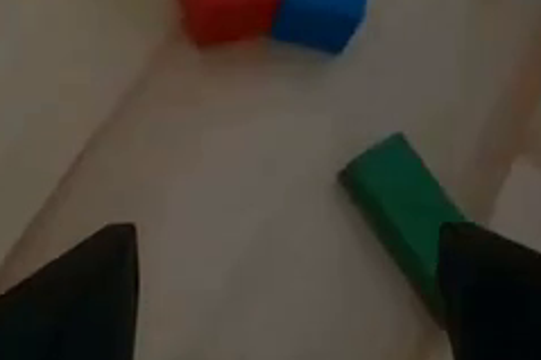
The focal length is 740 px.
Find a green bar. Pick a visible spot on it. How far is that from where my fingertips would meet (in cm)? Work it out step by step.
Where the fingertips would meet: at (295, 257), depth ≈ 11.0 cm
Green bar: at (397, 195), depth ≈ 25.2 cm
Ahead = object depth − fingertip depth = 25.2 − 11.0 = 14.2 cm
Right of the fingertips ≈ 4.8 cm
Down from the fingertips ≈ 0.4 cm
Straight-line distance = √(ahead² + right² + down²) = √(14.2² + 4.8² + 0.4²) = 15.0 cm
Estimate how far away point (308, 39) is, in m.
0.28
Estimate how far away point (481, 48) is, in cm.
29.6
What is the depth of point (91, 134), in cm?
26.0
